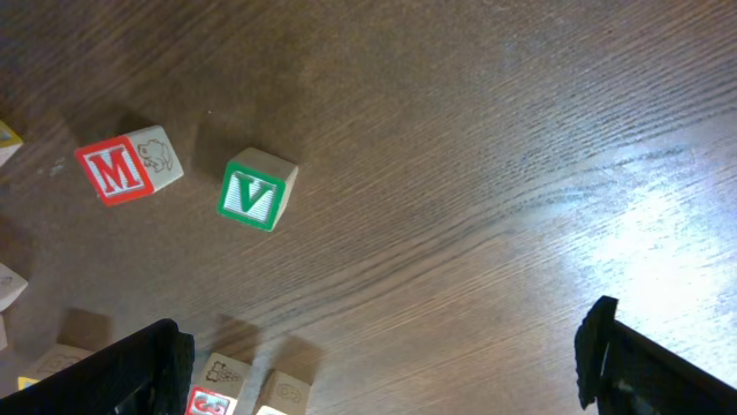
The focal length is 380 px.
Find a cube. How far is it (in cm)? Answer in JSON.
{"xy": [285, 392], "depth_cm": 25.7}
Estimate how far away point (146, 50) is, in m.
0.188
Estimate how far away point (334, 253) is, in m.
0.229
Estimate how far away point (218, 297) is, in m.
0.245
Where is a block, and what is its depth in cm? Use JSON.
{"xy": [131, 166], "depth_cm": 17.9}
